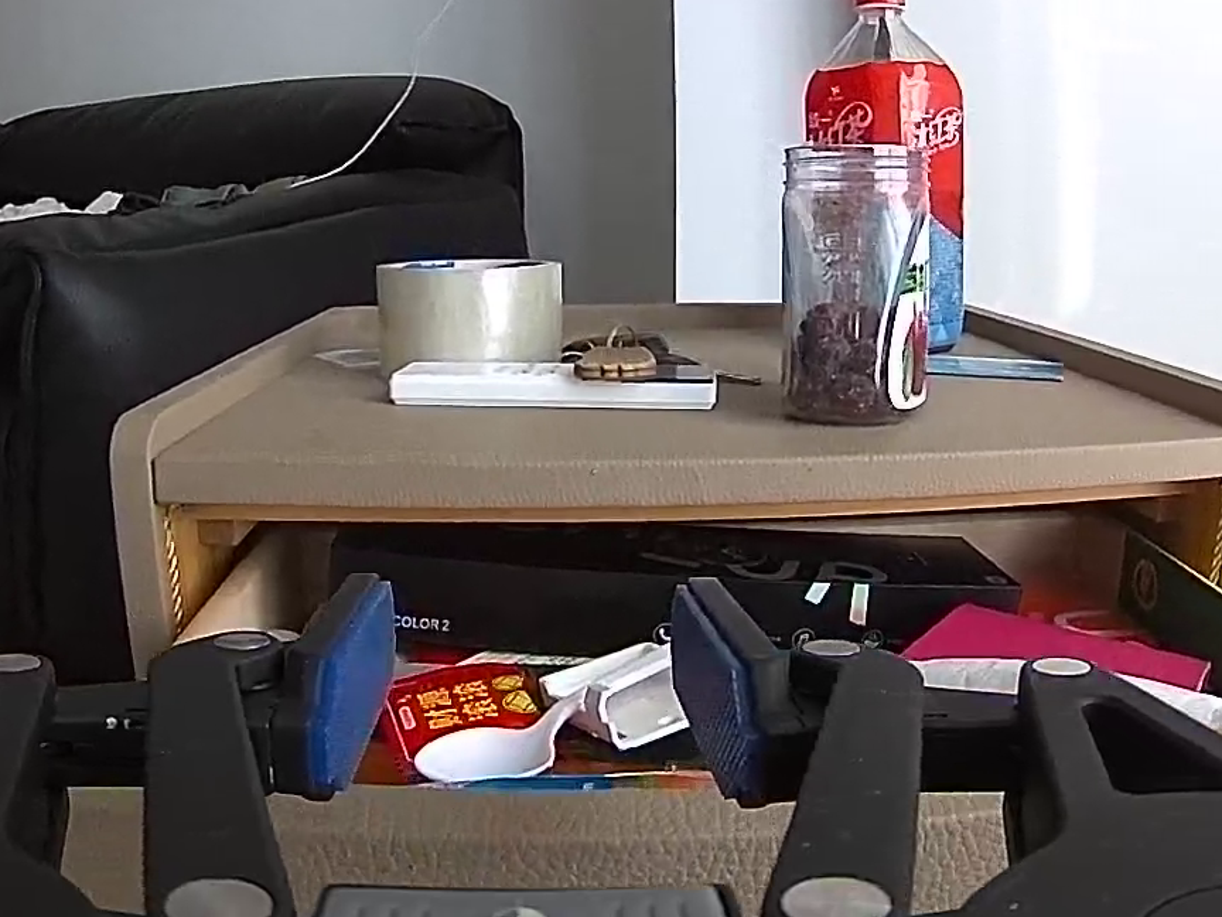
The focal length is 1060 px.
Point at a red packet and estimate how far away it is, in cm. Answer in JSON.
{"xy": [429, 705], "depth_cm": 32.8}
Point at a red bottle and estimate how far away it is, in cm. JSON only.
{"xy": [884, 92], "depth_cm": 54.5}
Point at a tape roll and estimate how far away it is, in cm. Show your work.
Location: (437, 309)
Opposite edges: (381, 320), (560, 310)
Span in the image = √((560 - 381)² + (320 - 310)²) = 179 px
Physical span ≈ 8.6 cm
Distance from the camera = focal length × physical span / span in the image = 1060 × 8.6 / 179 = 50.9 cm
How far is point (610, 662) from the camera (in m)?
0.35
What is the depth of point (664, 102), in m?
1.79
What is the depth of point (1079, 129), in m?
1.00
